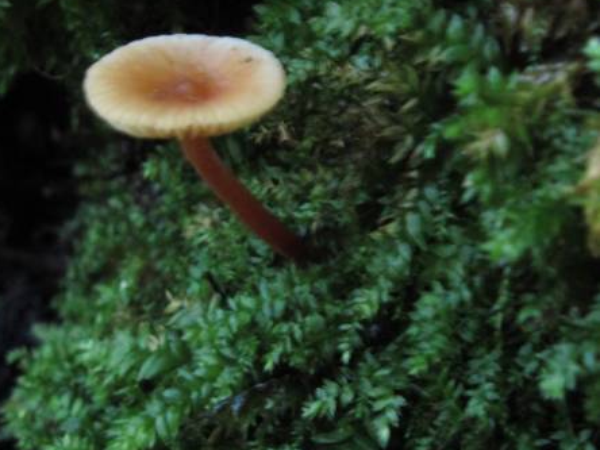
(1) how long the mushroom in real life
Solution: 2.4cm.
